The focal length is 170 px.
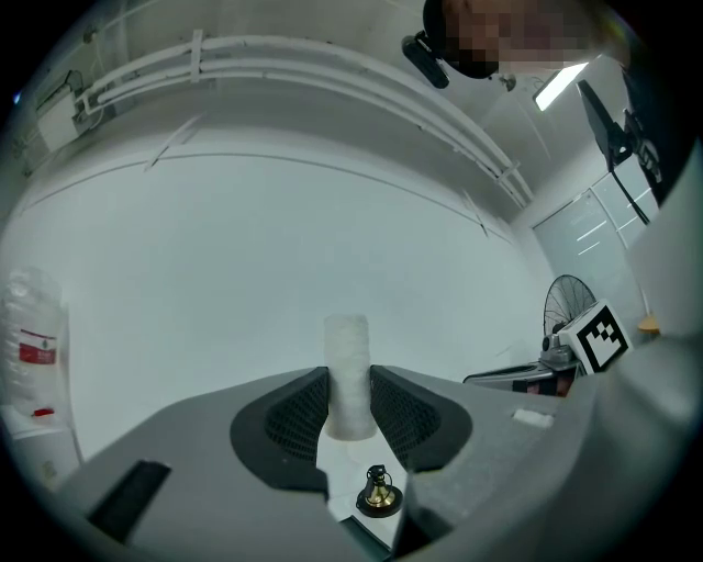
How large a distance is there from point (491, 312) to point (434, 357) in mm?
571

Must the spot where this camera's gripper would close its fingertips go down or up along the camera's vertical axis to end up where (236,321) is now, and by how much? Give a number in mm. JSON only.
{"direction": "down", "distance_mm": 59}

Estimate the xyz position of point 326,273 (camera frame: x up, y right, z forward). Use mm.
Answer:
(28, -84, 562)

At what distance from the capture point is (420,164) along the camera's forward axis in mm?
1205

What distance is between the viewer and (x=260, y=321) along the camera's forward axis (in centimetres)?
43.9

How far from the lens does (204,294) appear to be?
402 mm

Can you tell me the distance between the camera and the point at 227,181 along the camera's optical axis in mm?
560

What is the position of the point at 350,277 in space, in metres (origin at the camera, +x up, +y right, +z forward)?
(0.017, -0.001, 0.588)

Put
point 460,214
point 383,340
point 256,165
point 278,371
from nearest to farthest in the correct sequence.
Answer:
1. point 278,371
2. point 383,340
3. point 256,165
4. point 460,214

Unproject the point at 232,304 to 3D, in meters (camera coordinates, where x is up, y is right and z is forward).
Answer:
(-0.067, -0.349, 0.425)

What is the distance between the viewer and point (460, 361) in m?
0.604

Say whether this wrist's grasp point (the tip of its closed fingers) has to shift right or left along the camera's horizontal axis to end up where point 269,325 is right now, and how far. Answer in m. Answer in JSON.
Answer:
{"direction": "left", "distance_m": 0.244}

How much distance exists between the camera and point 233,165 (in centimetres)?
59.9

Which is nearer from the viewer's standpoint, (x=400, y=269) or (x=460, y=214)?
(x=400, y=269)

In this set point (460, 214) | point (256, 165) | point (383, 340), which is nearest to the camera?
point (383, 340)

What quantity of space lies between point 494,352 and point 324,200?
46.07 inches

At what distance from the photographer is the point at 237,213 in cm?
52.8

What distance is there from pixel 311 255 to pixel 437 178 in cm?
138.1

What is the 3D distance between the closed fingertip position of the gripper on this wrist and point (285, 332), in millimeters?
406

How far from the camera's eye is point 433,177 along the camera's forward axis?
120.4cm

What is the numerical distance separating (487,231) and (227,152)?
193.7 cm

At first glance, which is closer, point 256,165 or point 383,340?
point 383,340

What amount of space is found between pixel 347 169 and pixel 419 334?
915 mm

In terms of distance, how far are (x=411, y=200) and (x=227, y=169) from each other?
3.283ft

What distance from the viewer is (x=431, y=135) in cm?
122.2

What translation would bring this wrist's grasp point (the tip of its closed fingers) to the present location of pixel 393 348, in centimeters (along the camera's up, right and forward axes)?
(-17.6, 13.8, 42.9)

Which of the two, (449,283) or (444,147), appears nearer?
(449,283)
